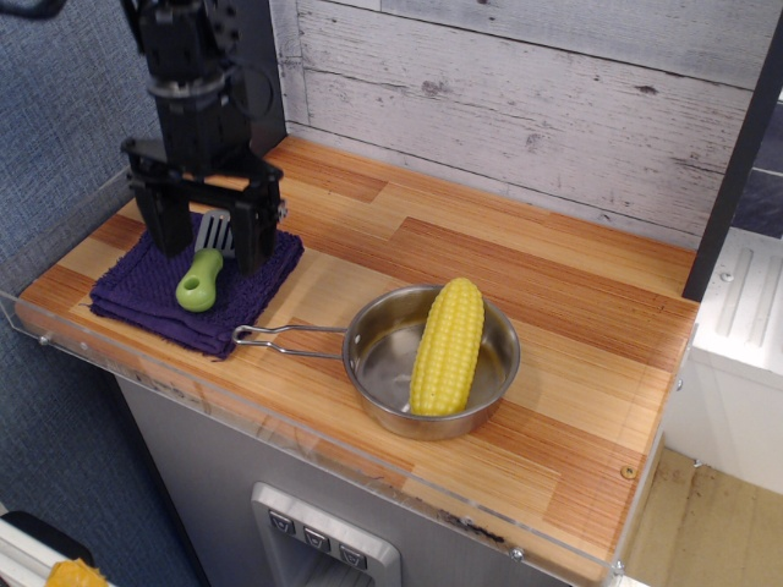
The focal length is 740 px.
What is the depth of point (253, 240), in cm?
41.1
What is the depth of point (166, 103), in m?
0.383
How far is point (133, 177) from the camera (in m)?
0.422
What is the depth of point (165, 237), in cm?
44.2
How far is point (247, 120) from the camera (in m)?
0.422
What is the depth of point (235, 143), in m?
0.416
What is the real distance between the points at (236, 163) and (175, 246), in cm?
8.0
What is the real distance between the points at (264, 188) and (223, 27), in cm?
8.5
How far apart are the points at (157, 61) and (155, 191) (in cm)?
8.1
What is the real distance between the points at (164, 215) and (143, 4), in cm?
11.8
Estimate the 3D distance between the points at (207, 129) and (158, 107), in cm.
2.7
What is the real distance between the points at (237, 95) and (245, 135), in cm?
2.4
